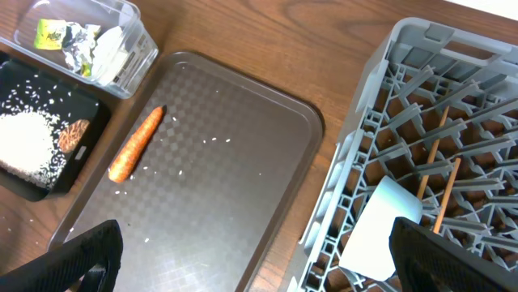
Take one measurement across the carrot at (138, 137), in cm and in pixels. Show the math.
Actual size ≈ 12.8 cm
Edges: (113, 181), (155, 109)
Size in pixels = √((155 - 113)² + (181 - 109)²) = 83 px
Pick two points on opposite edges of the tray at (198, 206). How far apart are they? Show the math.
Actual size ≈ 24.3 cm
Edges: (142, 155), (274, 235)
Size in pixels = √((274 - 142)² + (235 - 155)²) = 154 px
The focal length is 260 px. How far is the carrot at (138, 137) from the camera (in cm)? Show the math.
Depth = focal length × actual size / size in pixels = 260 × 12.8 / 83 = 40.1 cm
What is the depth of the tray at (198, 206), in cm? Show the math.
Depth = focal length × actual size / size in pixels = 260 × 24.3 / 154 = 41.0 cm
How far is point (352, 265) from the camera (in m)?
0.270
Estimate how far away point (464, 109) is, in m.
0.385
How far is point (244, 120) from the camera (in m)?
0.423
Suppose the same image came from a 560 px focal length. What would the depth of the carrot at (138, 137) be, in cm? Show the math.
Depth = focal length × actual size / size in pixels = 560 × 12.8 / 83 = 86.4 cm
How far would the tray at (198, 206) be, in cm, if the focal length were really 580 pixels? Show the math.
Depth = focal length × actual size / size in pixels = 580 × 24.3 / 154 = 91.5 cm
